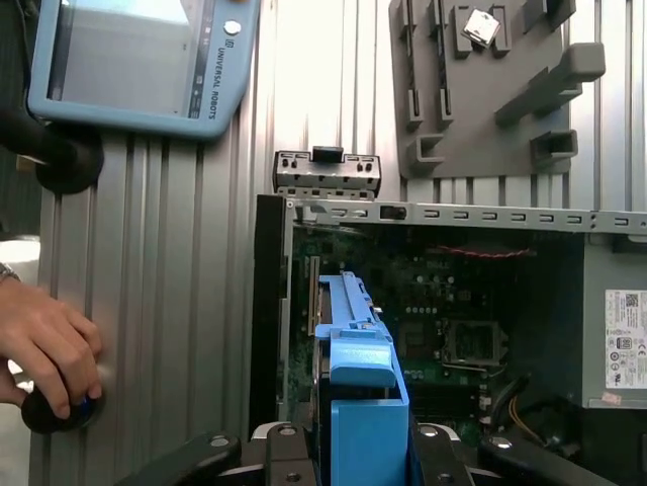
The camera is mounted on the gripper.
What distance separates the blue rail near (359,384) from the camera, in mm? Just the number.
109
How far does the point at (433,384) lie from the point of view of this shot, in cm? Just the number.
44.7
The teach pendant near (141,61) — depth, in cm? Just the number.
43.3
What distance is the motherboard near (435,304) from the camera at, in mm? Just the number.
450
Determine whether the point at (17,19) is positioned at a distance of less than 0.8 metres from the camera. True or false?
true
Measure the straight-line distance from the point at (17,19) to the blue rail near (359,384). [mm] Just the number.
574
